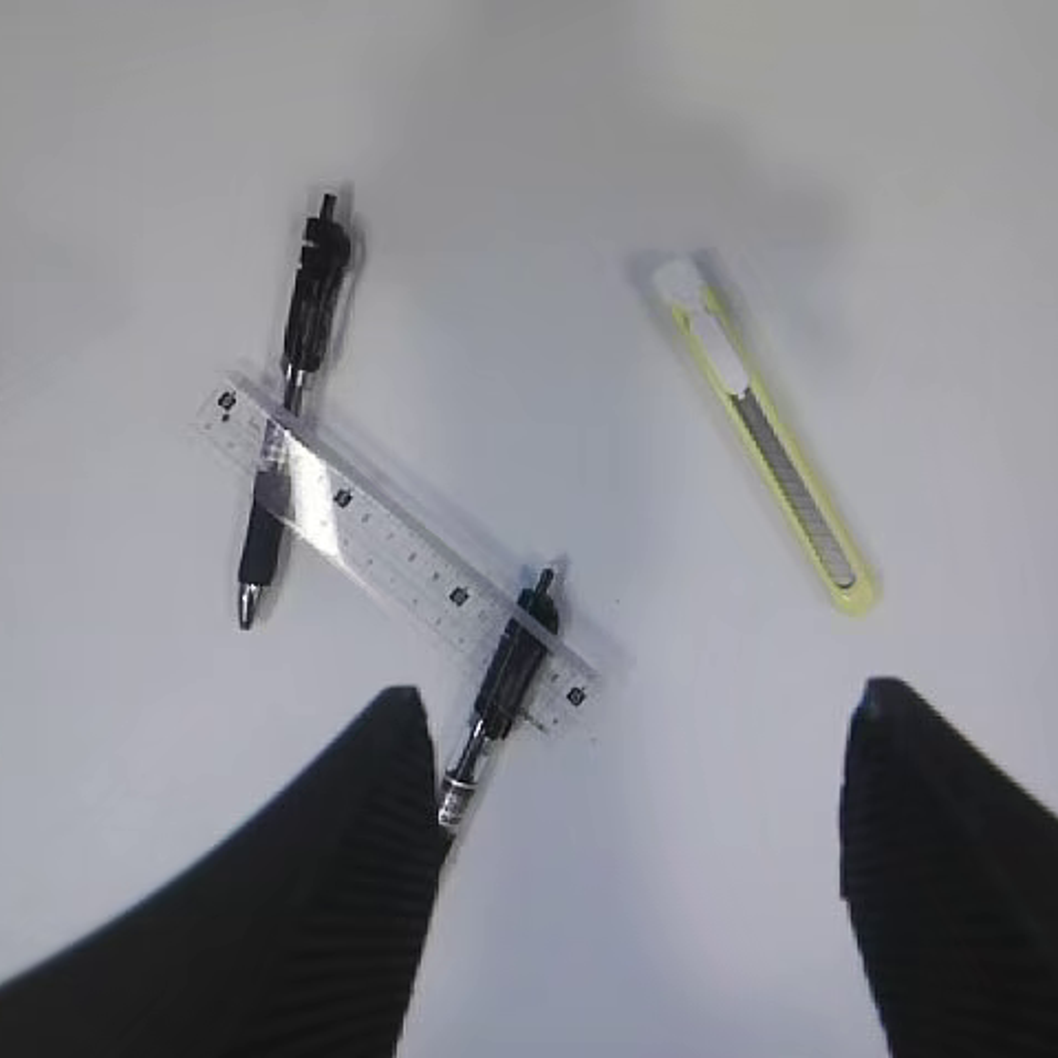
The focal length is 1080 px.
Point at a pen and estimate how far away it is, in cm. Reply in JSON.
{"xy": [325, 252], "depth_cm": 35.3}
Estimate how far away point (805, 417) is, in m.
0.349
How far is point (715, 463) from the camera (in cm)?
35.2
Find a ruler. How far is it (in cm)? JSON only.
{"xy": [344, 512], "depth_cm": 35.3}
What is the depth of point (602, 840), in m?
0.359
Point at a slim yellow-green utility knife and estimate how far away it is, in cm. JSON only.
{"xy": [693, 303], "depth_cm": 34.1}
